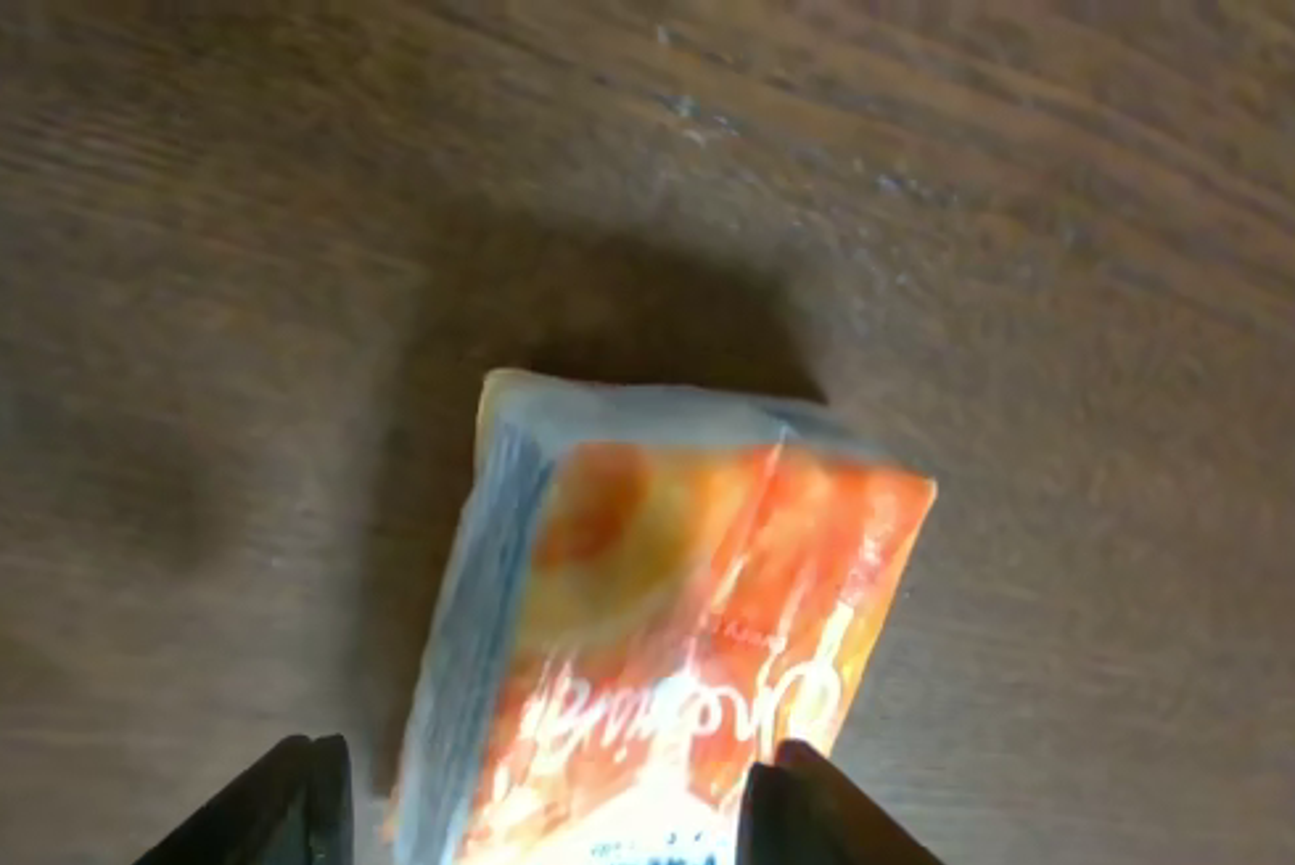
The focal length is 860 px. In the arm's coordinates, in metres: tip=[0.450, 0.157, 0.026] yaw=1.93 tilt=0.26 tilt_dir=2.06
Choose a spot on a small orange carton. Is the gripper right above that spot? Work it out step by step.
Small orange carton: pixel (688, 659)
Where the gripper would land: (529, 781)
Offset right in the image ≈ 0.019 m
Offset up in the image ≈ 0.012 m
Image right, in the arm's axes = (cos(yaw), sin(yaw)) = (cos(1.93), sin(1.93)) = (-0.352, 0.936)
Image up, in the arm's axes = (-sin(yaw), cos(yaw)) = (-0.936, -0.352)
Move = offset right × image right + offset up × image up = 0.019 × (-0.352, 0.936) + 0.012 × (-0.936, -0.352) = (-0.018, 0.014) m
Goal = tip + move = (0.450, 0.157) + (-0.018, 0.014) = (0.432, 0.171) m
Length of the move = √((-0.018)² + 0.014²) = 0.023 m
Lined up (within 0.02 m)? 0.023 ≥ 0.02, so no
